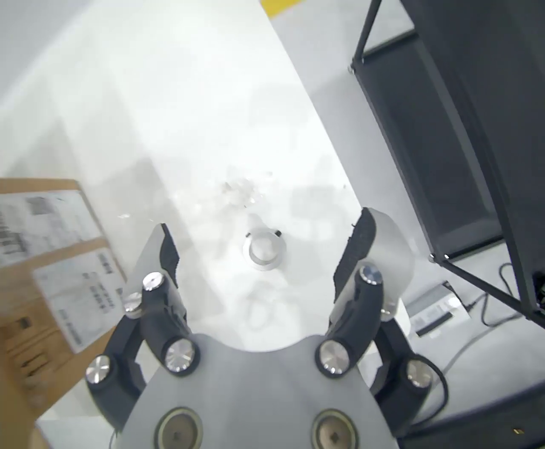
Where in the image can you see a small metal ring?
(264,248)

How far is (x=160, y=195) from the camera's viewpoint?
0.27 meters

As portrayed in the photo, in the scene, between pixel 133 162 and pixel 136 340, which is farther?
pixel 133 162

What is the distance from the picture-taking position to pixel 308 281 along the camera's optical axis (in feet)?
0.83

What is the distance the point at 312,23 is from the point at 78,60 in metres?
0.83

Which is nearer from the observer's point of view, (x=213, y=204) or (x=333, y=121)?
(x=213, y=204)

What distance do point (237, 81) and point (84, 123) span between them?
224mm

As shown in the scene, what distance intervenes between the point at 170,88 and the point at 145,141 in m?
0.07

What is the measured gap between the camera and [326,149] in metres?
0.23

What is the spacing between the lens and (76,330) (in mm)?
223

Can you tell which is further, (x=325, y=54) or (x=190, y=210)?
(x=325, y=54)

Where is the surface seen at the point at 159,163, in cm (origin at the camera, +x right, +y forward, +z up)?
(-13.9, 26.0, 6.8)

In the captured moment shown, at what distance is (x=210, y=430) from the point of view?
0.146 ft

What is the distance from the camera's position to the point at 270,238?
0.827 ft

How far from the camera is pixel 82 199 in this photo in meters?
0.29

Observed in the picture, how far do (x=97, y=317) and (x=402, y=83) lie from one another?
99.7 centimetres

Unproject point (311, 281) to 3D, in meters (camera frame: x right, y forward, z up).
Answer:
(0.055, 0.252, -0.081)

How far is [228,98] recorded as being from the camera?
0.23 metres
